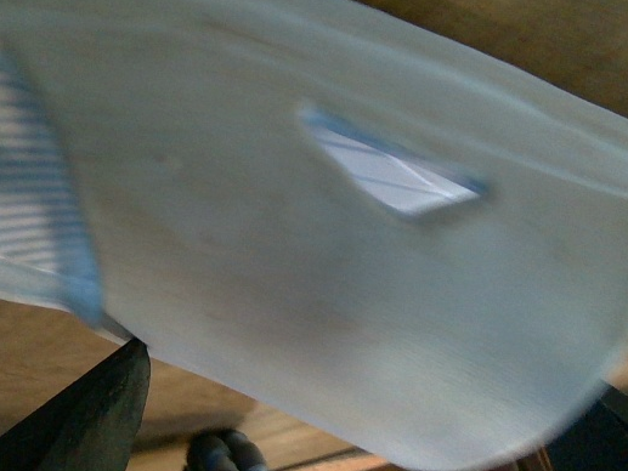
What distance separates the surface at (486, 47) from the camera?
Somewhere near 3.6 inches.
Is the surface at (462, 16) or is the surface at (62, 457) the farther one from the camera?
The surface at (462, 16) is more distant.
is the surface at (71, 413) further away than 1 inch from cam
yes
